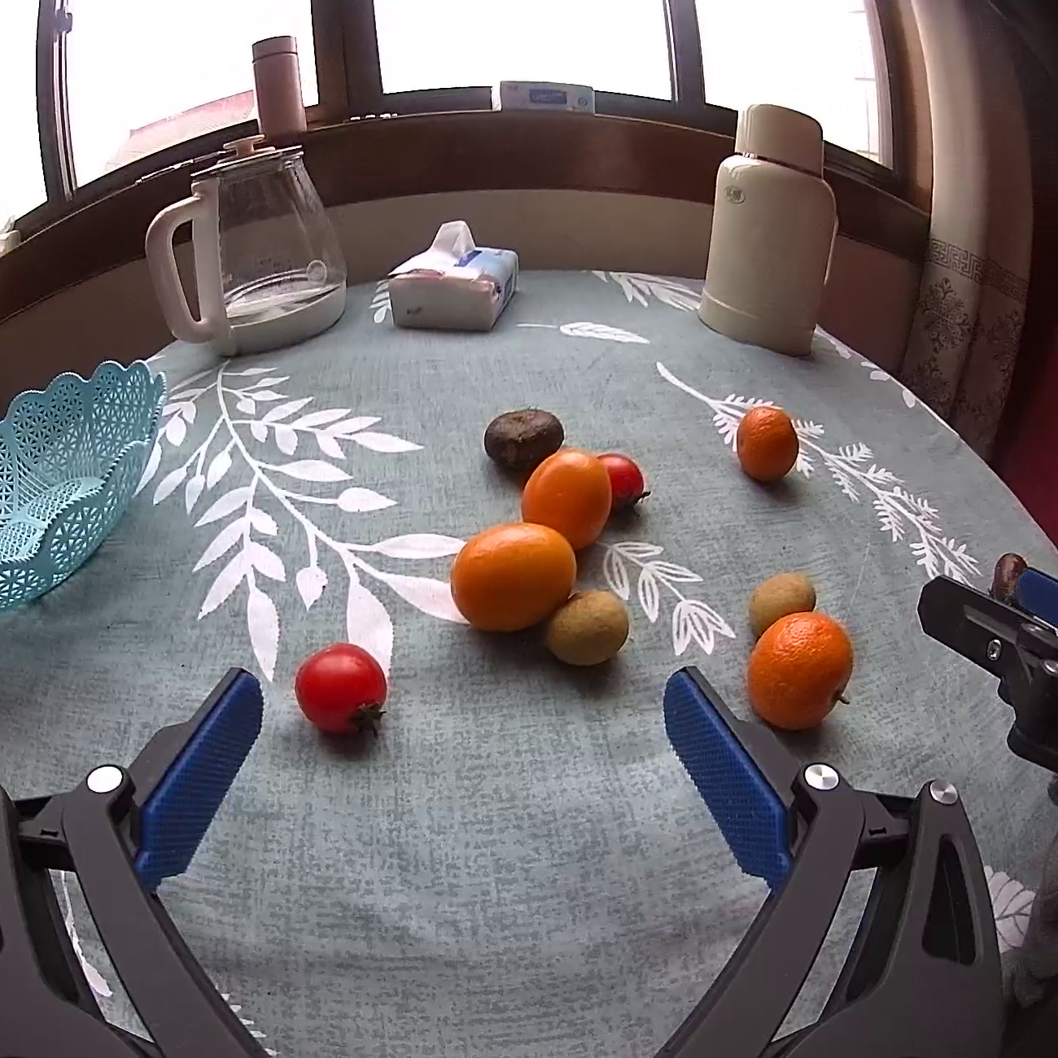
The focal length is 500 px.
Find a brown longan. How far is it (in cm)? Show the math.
Pixel: (587, 627)
Edges: (560, 660), (619, 598)
Size in pixels = sqrt((619 - 560)^2 + (660 - 598)^2) = 86 px
Real size ≈ 2.9 cm
Distance from the camera = focal length * real size / size in pixels = 500 * 2.9 / 86 = 16.9 cm
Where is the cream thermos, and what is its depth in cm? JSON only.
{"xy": [770, 232], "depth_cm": 31.7}
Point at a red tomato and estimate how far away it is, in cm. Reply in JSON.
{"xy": [340, 688], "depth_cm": 14.1}
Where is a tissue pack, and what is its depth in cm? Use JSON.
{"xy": [455, 281], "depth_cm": 37.9}
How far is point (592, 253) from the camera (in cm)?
59.1
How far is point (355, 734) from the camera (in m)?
0.150
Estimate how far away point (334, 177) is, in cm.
50.8
